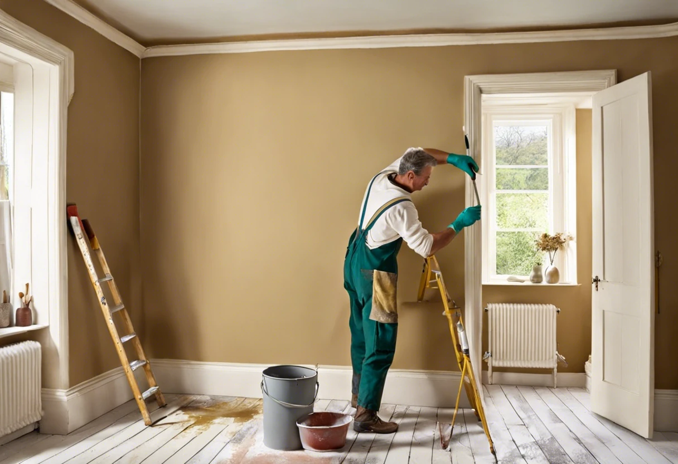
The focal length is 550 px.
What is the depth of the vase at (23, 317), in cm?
351.4
